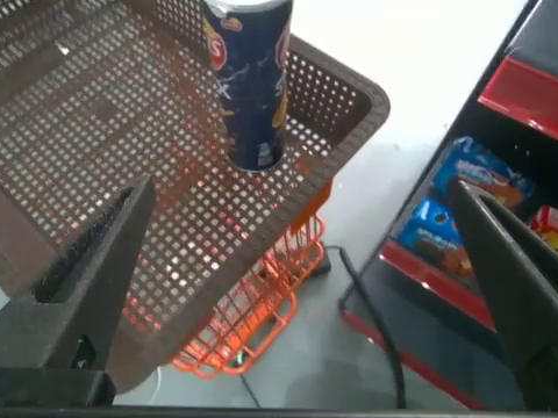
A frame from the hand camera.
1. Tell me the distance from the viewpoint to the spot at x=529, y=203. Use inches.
Approx. 25.7 inches
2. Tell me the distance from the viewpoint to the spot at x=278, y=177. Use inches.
Approx. 16.5 inches
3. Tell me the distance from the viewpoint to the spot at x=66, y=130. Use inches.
Approx. 17.2 inches
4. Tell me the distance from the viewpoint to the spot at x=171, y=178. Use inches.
Approx. 16.3 inches
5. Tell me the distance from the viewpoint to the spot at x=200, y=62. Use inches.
Approx. 18.7 inches
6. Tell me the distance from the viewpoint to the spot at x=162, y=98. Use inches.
Approx. 17.9 inches
